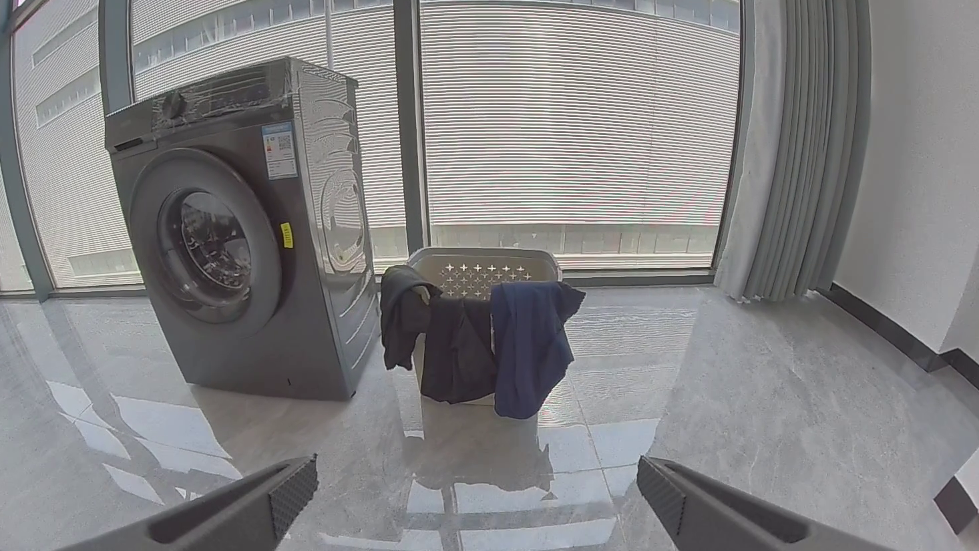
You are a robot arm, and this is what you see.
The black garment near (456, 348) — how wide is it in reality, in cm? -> 15.5cm
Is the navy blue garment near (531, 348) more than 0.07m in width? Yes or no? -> yes
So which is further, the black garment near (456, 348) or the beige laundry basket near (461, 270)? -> the beige laundry basket
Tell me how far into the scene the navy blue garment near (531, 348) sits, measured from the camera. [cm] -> 71.2cm
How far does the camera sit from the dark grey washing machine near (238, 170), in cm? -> 63.1cm
